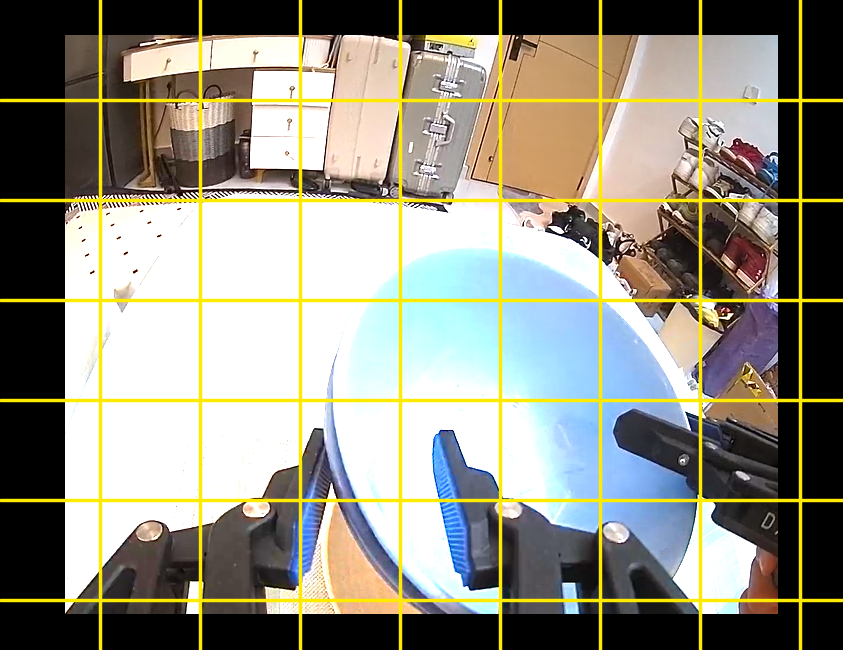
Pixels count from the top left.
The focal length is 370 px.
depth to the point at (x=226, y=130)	171 centimetres.
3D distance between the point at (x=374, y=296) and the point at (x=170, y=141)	253 centimetres.
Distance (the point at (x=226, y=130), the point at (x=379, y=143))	93 centimetres.
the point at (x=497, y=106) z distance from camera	240 centimetres.
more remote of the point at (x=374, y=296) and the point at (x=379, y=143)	The point at (x=379, y=143).
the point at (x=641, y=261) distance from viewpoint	203 centimetres.
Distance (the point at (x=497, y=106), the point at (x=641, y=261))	154 centimetres.
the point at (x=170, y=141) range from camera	173 centimetres.
